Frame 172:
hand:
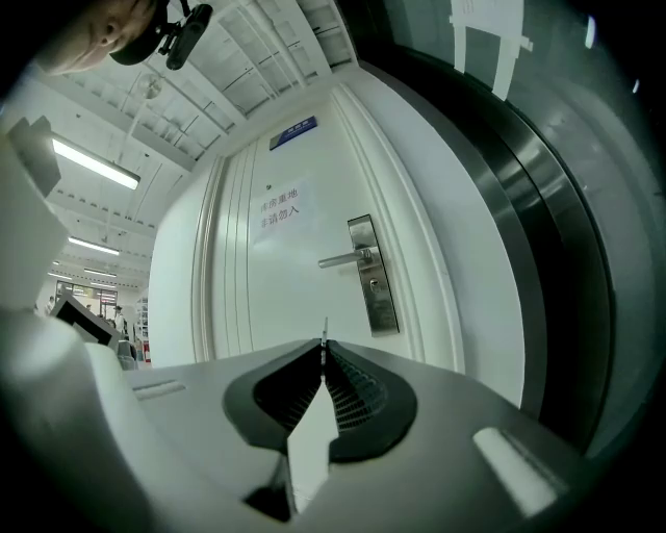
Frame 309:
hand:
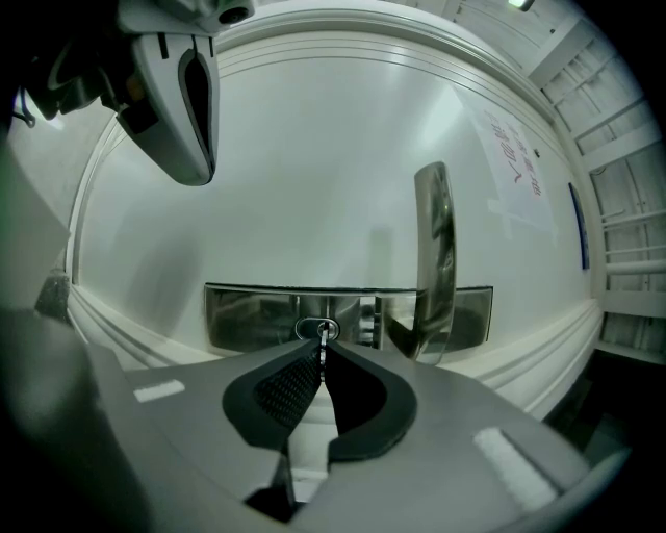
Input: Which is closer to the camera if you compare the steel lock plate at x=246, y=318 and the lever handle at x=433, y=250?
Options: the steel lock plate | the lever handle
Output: the lever handle
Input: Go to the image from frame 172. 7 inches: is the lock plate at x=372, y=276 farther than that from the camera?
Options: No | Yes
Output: Yes
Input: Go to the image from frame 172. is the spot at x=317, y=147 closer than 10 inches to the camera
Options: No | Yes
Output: No
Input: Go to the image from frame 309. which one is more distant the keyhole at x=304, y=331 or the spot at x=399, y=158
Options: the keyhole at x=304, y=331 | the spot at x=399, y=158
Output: the spot at x=399, y=158
